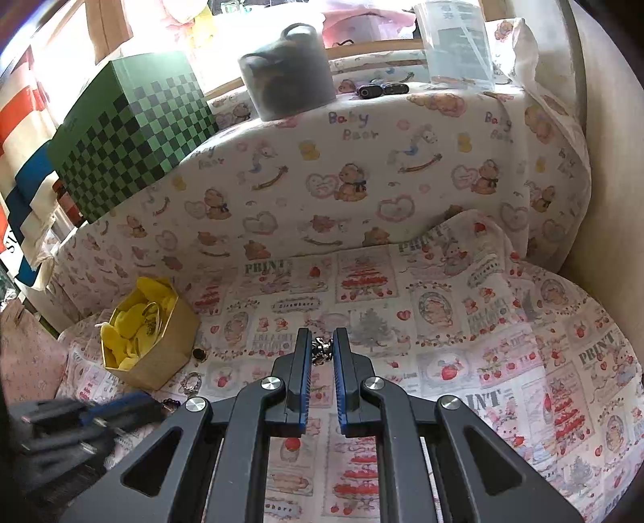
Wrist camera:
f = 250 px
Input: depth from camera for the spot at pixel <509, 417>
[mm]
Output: around 101 mm
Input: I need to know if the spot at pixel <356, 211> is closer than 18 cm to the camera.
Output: nope
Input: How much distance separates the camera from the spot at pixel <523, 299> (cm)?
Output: around 15.9 cm
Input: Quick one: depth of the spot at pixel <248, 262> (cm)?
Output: around 28.3 cm
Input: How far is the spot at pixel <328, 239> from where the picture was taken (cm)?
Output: around 25.2 cm
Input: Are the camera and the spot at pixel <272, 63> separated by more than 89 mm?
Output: yep
